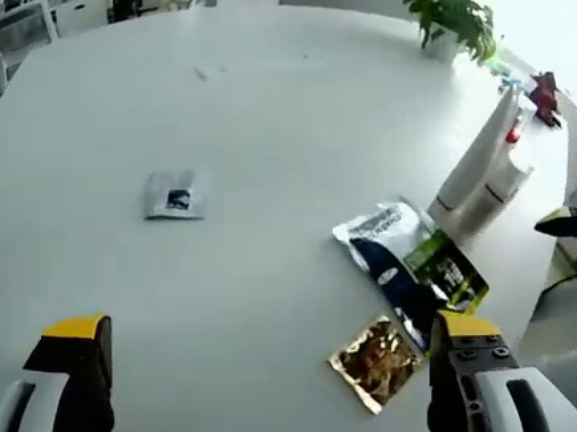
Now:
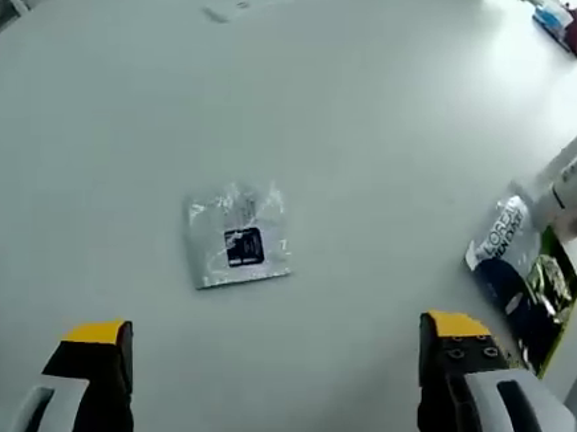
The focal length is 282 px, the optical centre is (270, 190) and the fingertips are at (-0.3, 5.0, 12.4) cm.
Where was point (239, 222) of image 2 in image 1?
[179, 186]
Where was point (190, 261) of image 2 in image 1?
[144, 204]
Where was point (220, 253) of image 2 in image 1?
[164, 201]
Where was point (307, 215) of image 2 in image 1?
[222, 190]
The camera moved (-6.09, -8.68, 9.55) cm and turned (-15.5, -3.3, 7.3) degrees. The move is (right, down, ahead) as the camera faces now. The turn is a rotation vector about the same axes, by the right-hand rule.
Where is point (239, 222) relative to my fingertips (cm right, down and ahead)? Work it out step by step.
Match in image 1: (179, 186)
Lens distortion: small
With the camera's turn undone = (179, 186) rotated by (15.5, 3.3, -7.3) degrees = (189, 119)
Disparity in y = 119 - 222 = -103 px
Pixels from centre = 119 - 190 = -71 px
Depth = (focal length * move down - pixels from centre * move ahead) / disparity = (282 * (-8.68) - (-71) * 9.55) / (-103) = (-2447.76 - (-678.05)) / (-103) = -1769.71 / (-103) = 17.2 cm
Right of the camera = (x - centre x) * depth / focal length = (239 - 270) * 17.2 / 282 = -1.9 cm
Down from the camera = (y - centre y) * depth / focal length = (222 - 190) * 17.2 / 282 = 2.0 cm
From the fingertips = (right, down, depth) - fingertips = (-1.9, 2.0, 17.2) - (-0.3, 5.0, 12.4) = (-1.6, -3.0, 4.8) cm
Between the fingers? no
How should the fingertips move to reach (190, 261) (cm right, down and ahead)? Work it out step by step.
Match in image 1: (144, 204)
Lens distortion: small
With the camera's turn undone = (144, 204) rotated by (15.5, 3.3, -7.3) degrees = (159, 142)
Disparity in y = 142 - 261 = -119 px
Pixels from centre = 142 - 190 = -48 px
Depth = (focal length * move down - pixels from centre * move ahead) / disparity = (282 * (-8.68) - (-48) * 9.55) / (-119) = (-2447.76 - (-458.4)) / (-119) = -1989.36 / (-119) = 16.7 cm
Right of the camera: about -5.0 cm
Down from the camera: about 4.4 cm
From the fingertips = (right, down, depth) - fingertips = (-5.0, 4.4, 16.7) - (-0.3, 5.0, 12.4) = (-4.7, -0.6, 4.3) cm
Between the fingers? no
